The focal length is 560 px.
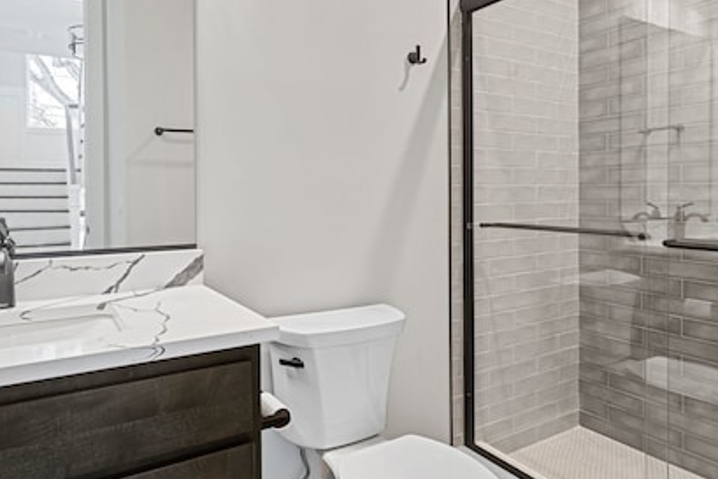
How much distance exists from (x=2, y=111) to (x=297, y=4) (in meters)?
0.86

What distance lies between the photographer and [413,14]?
6.28 feet

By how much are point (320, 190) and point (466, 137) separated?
657 millimetres

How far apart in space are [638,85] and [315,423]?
1557 mm

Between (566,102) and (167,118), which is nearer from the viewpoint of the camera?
(167,118)

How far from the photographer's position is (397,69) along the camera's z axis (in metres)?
1.89

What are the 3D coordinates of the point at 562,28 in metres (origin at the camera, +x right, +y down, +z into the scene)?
(0.74, -0.77, 2.00)

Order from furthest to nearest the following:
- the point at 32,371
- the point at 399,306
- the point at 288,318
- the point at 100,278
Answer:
the point at 399,306, the point at 288,318, the point at 100,278, the point at 32,371

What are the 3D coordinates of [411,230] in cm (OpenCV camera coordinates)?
(18, -4, 199)

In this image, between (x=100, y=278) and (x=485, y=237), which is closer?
(x=100, y=278)

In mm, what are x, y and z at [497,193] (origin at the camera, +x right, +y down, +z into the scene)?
(525, -178, 2131)

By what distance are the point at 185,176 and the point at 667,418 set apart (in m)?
1.79

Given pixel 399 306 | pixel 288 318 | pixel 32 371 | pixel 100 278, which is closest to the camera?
pixel 32 371

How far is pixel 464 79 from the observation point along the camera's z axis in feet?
6.77

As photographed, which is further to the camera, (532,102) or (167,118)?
(532,102)

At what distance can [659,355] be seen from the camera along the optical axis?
2052mm

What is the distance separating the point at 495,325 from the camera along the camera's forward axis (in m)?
2.21

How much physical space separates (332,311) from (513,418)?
3.14ft

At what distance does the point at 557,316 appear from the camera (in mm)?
2253

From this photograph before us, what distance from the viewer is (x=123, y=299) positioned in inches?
52.8

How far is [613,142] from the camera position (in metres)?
2.02

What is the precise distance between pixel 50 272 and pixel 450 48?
4.95ft

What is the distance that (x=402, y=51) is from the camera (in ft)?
6.23
